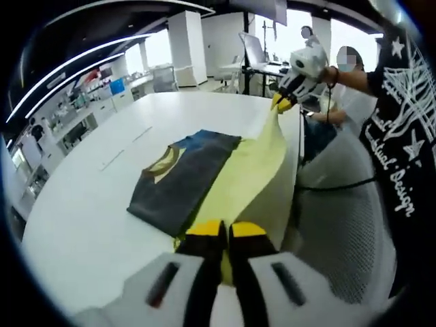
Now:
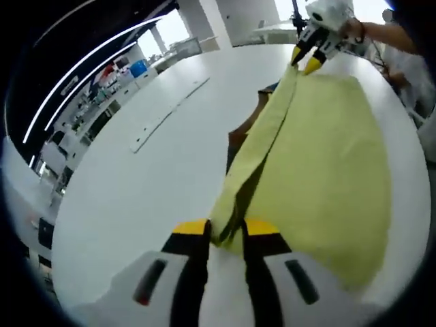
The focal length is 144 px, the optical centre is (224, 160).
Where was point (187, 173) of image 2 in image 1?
[121, 186]
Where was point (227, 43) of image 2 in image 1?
[203, 73]
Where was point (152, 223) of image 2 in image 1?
[103, 206]
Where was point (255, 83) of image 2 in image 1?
[170, 138]
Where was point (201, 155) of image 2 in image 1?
[128, 179]
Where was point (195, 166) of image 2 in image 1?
[125, 184]
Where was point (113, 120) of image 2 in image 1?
[87, 139]
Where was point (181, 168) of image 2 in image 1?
[120, 184]
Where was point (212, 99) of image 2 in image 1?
[145, 147]
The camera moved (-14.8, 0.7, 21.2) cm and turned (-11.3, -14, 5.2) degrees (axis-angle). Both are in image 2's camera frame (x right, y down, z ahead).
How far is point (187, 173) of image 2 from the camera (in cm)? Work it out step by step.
Same point in image 1: (121, 186)
Lens distortion: too large to triangulate
Estimated depth ≈ 18.7 cm
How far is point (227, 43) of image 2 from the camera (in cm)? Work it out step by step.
Same point in image 1: (203, 73)
Lens distortion: too large to triangulate
Estimated depth ≈ 335.2 cm
